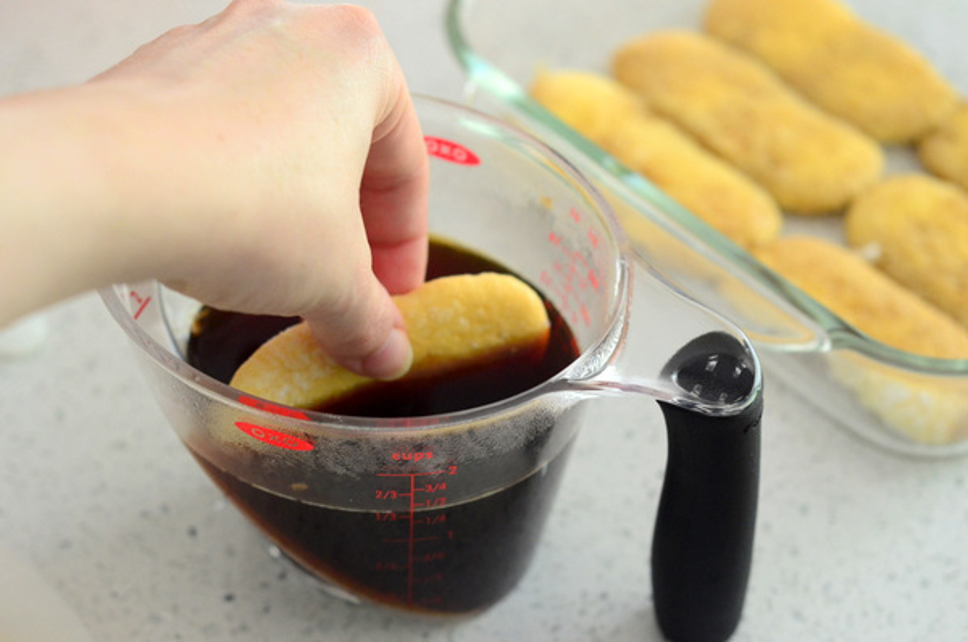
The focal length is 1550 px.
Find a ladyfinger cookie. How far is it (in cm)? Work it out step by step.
Pixel: (431, 331)
Opposite edges: (234, 386), (541, 302)
Size in pixels = √((541 − 234)² + (386 − 302)²) = 318 px
True size ≈ 7.6 cm
Distance = focal length × true size / size in pixels = 1550 × 7.6 / 318 = 37.0 cm
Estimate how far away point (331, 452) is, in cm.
32.9
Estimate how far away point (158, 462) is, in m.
0.44
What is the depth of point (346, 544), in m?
0.36
